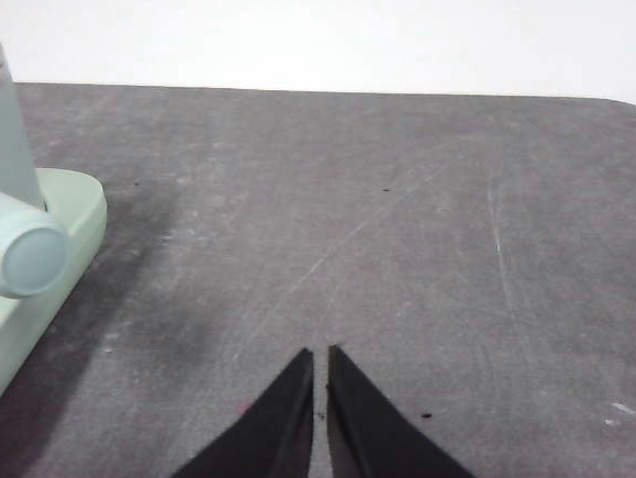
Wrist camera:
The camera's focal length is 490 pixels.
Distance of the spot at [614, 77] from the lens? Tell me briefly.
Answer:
Depth: 67.1 cm.
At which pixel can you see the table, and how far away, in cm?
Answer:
[398, 203], 42.8 cm
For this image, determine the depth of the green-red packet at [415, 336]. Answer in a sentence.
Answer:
I can't answer that: there isn't a green-red packet in the photo.
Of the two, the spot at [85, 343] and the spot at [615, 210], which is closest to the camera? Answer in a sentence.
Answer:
That's the spot at [85, 343].
